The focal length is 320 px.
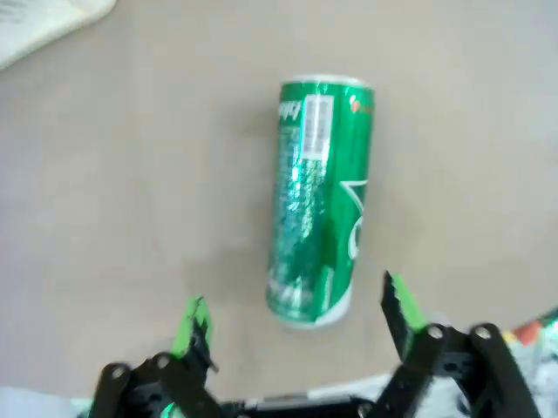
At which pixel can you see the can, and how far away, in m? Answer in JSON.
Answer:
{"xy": [317, 199], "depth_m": 0.154}

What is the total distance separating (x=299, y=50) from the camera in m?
0.182

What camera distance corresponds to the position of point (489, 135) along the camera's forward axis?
0.198 metres

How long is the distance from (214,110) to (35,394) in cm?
37.3

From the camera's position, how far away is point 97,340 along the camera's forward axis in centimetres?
22.5

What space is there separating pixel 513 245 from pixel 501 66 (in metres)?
0.149

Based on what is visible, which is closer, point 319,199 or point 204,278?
point 319,199

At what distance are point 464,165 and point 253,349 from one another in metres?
0.211

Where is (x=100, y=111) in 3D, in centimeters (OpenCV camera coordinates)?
(-12.3, -7.1, 18.4)

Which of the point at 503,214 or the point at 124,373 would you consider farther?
the point at 503,214

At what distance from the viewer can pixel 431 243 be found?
0.707ft

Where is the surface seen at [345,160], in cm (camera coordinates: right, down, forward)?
(3.2, -2.6, 15.1)

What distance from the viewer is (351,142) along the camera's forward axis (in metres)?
0.149

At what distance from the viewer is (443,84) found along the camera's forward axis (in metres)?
0.189

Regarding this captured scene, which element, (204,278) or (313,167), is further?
(204,278)

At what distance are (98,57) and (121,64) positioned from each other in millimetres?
22

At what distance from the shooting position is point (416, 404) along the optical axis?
0.066m

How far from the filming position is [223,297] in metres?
0.218
